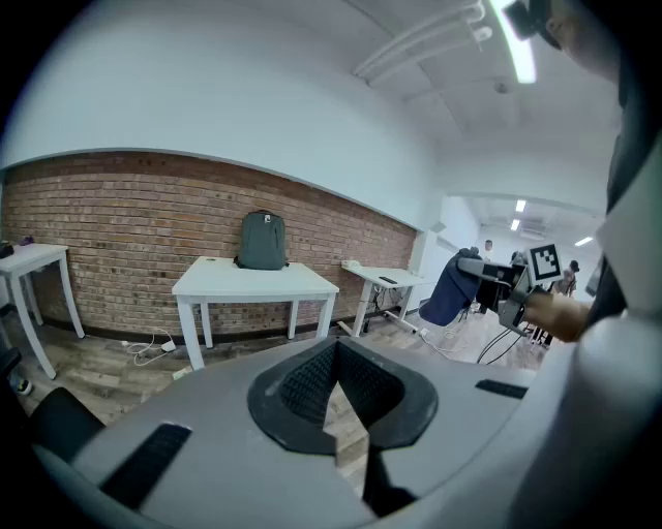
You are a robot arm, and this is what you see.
the surface at (x=372, y=314) depth	2.1m
which farther the surface at (x=459, y=214) vs the backpack at (x=261, y=241)	The surface at (x=459, y=214)
measured distance the backpack at (x=261, y=241) to the surface at (x=372, y=314)	1.8m
the surface at (x=383, y=293) observed depth	2.2m
depth to the surface at (x=383, y=331)	1.8m
the surface at (x=439, y=352) range from camera	1.4m
the surface at (x=305, y=181) z distance from camera	1.1m
straight-line distance the surface at (x=459, y=214) to the surface at (x=305, y=181)	3.5m
